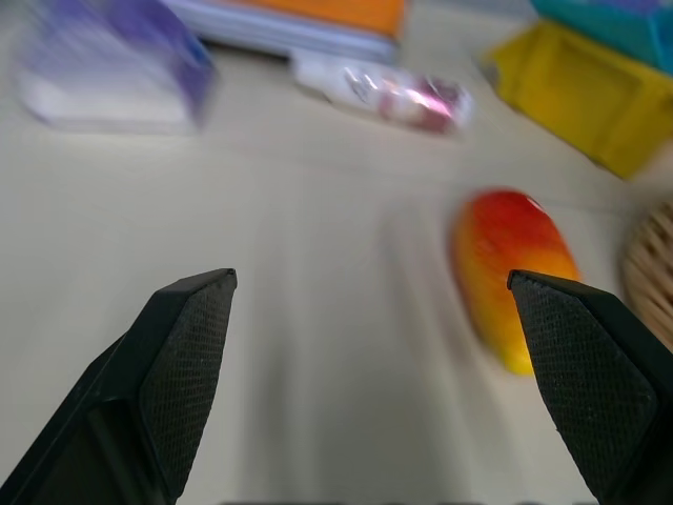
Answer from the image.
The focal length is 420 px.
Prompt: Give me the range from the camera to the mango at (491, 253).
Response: 0.198m.

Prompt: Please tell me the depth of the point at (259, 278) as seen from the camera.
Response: 0.210m.

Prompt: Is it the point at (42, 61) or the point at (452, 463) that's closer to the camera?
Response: The point at (452, 463).

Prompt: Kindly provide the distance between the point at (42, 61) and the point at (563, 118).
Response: 0.387m.

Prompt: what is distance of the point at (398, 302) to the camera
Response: 0.216m.

